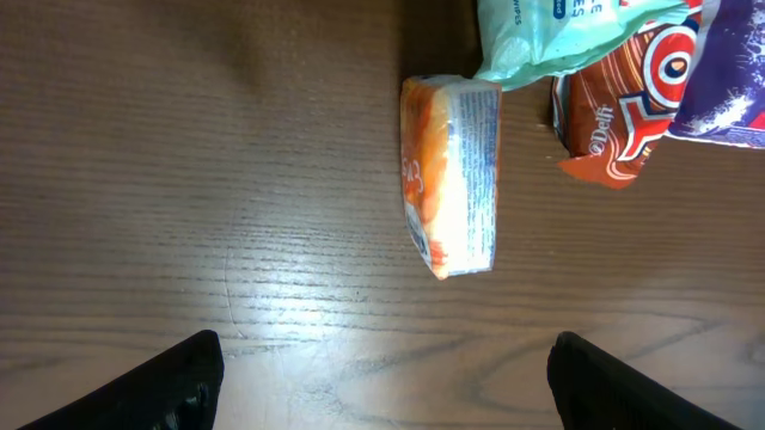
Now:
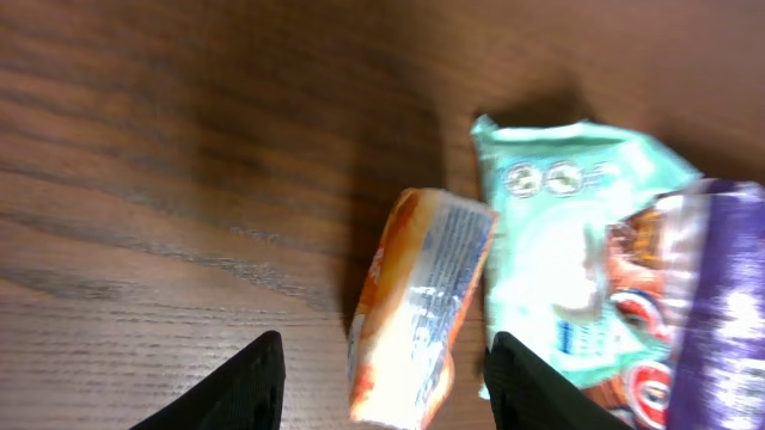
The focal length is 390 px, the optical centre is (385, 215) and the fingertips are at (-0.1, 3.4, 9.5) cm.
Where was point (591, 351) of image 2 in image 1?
[587, 7]
